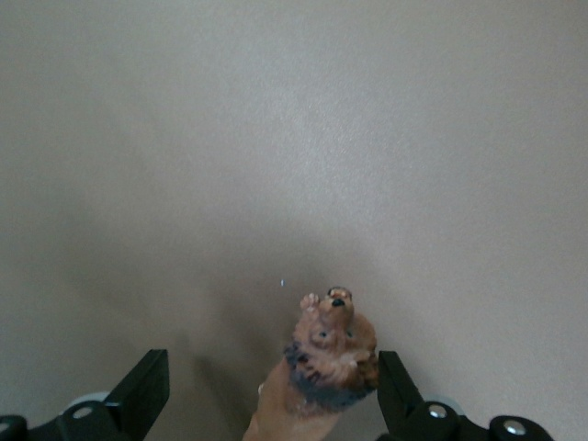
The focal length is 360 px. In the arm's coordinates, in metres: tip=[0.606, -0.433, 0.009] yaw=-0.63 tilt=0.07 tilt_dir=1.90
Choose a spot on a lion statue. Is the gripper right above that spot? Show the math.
Lion statue: pixel (325, 372)
Going straight down, the gripper lands at: (274, 359)
Offset right in the image ≈ 0.023 m
Offset up in the image ≈ 0.008 m (as if seen from straight overhead; perspective puts the point's pixel below the landing spot)
Image right, in the arm's axes = (cos(yaw), sin(yaw)) = (cos(-0.63), sin(-0.63)) = (0.808, -0.589)
Image up, in the arm's axes = (-sin(yaw), cos(yaw)) = (0.589, 0.808)
Move = offset right × image right + offset up × image up = 0.023 × (0.808, -0.589) + 0.008 × (0.589, 0.808) = (0.023, -0.007) m
Target = tip + move = (0.606, -0.433) + (0.023, -0.007) = (0.629, -0.440) m
Distance to move = √(0.023² + (-0.007)²) = 0.024 m
Lined up (within 0.02 m)? 0.024 ≥ 0.02, so no
